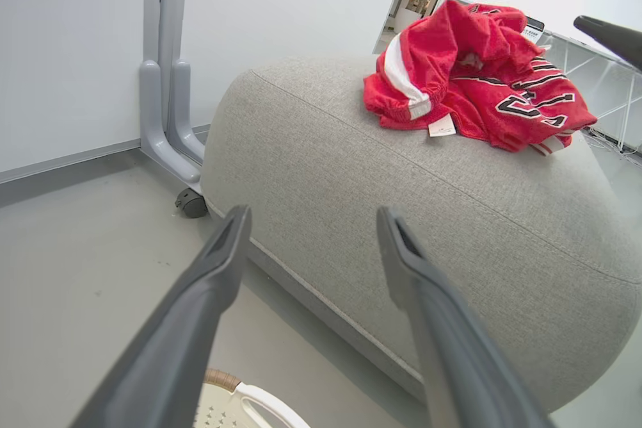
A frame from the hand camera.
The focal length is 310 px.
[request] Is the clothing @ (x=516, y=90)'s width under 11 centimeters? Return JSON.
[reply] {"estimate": false}
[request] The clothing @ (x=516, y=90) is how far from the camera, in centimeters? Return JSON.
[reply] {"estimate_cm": 34.4}
